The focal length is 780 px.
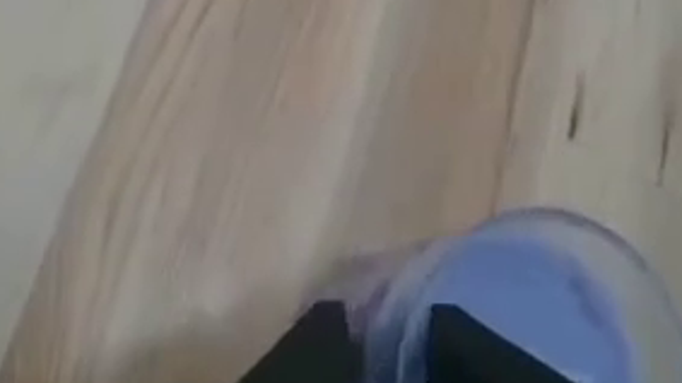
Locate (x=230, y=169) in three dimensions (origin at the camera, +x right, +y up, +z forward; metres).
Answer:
(-0.019, 0.004, 0.134)

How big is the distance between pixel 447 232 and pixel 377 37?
40 millimetres

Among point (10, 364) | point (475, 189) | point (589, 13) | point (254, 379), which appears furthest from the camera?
point (589, 13)

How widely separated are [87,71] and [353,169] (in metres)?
0.049

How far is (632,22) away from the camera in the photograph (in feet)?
0.606

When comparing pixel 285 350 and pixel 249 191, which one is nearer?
pixel 285 350

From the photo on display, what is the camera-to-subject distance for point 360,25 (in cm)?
15.2

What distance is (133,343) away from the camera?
0.397 feet

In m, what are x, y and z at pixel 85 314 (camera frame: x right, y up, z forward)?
(-0.039, -0.019, 0.119)

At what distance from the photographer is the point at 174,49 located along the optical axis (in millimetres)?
135

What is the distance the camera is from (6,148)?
0.119 m

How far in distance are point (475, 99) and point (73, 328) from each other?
0.089 m

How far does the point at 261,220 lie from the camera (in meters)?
0.135

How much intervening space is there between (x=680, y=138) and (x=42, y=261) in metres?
0.142

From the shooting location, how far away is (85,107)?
12.6 cm

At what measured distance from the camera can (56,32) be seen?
12.7 centimetres

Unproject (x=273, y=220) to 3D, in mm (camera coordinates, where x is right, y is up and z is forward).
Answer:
(-12, -5, 136)

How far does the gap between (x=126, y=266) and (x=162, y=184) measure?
0.049 ft

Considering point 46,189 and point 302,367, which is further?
point 46,189

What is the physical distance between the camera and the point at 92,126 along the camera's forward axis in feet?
0.412

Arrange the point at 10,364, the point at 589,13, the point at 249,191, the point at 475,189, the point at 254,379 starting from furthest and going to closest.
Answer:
the point at 589,13
the point at 475,189
the point at 249,191
the point at 10,364
the point at 254,379

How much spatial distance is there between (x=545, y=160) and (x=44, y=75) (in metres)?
0.099

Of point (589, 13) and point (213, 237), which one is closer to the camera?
point (213, 237)
